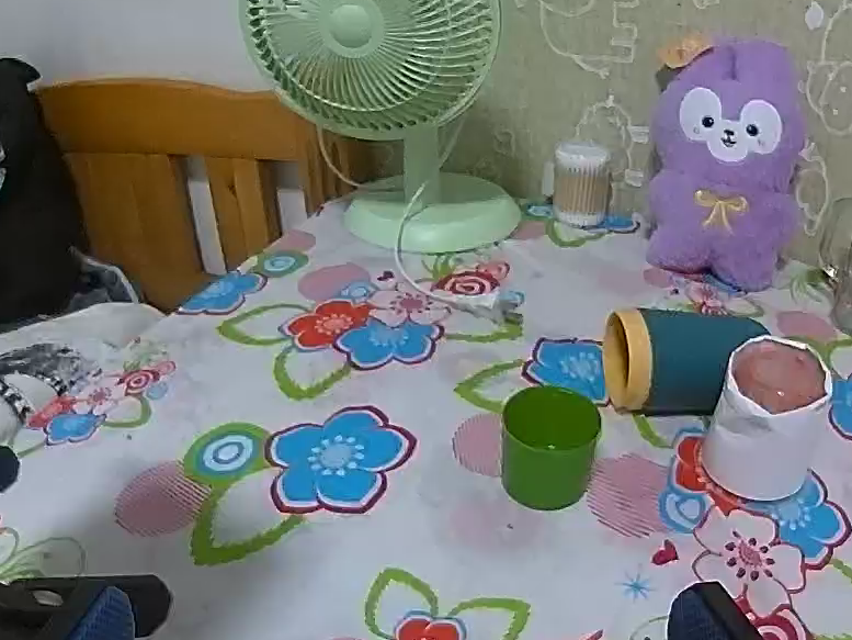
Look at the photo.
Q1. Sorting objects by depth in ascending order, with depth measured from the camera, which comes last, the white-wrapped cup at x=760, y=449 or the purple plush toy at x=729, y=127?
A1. the purple plush toy

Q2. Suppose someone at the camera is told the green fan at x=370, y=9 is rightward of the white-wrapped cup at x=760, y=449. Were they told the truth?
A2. no

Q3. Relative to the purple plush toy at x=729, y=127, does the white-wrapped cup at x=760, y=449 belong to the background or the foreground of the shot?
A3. the foreground

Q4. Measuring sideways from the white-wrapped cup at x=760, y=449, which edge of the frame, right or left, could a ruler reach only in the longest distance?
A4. left

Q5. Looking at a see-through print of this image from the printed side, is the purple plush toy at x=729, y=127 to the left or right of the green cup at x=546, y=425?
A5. right

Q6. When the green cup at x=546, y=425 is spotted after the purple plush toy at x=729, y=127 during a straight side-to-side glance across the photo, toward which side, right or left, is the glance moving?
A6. left

